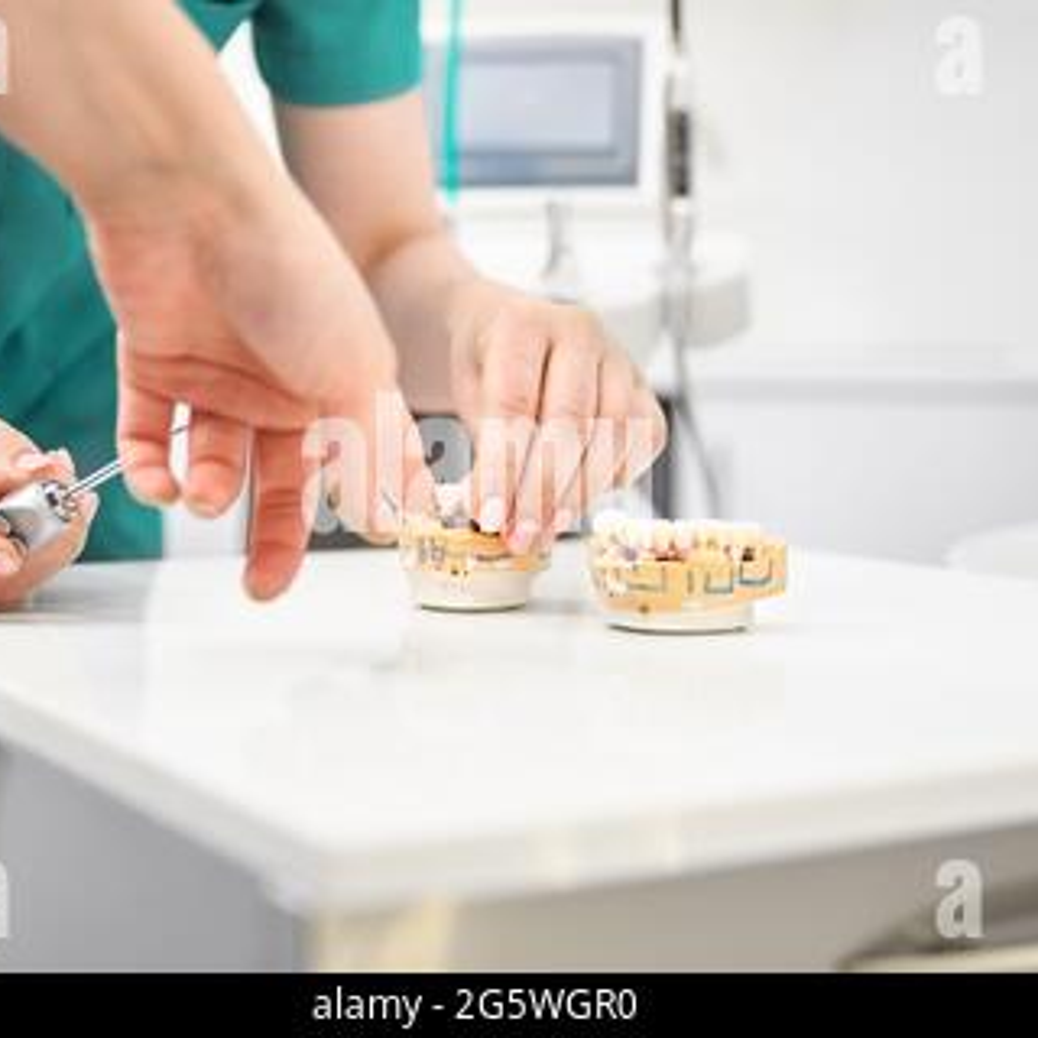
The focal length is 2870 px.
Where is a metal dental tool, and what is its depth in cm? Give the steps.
Pixel: (50, 504)
Edge pixels: (1, 530), (186, 429)
Span in the image = √((186 - 1)² + (530 - 429)²) = 211 px
Actual span ≈ 8.0 cm
Distance from the camera = focal length × actual span / span in the image = 2870 × 8.0 / 211 = 108.8 cm
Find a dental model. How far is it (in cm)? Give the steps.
Pixel: (682, 572)
Edge pixels: (591, 569), (783, 575)
Span in the image = √((783 - 591)² + (575 - 569)²) = 192 px
Actual span ≈ 7.0 cm
Distance from the camera = focal length × actual span / span in the image = 2870 × 7.0 / 192 = 104.6 cm
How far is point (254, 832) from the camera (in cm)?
76.7
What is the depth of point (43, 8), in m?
0.920
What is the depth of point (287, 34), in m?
1.396
